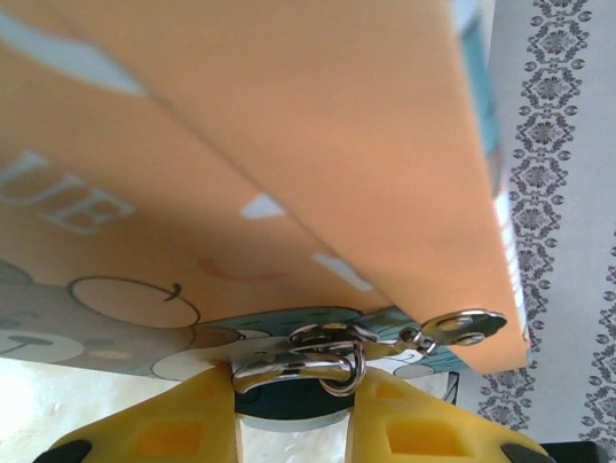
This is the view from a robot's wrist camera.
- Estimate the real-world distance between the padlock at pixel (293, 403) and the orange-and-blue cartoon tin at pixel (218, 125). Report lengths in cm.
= 7
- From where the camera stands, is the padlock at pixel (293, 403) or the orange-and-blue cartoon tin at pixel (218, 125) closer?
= orange-and-blue cartoon tin
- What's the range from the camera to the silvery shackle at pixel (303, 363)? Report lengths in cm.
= 8
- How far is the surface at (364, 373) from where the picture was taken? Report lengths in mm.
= 84
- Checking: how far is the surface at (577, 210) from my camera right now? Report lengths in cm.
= 61
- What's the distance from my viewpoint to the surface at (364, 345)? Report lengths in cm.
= 9
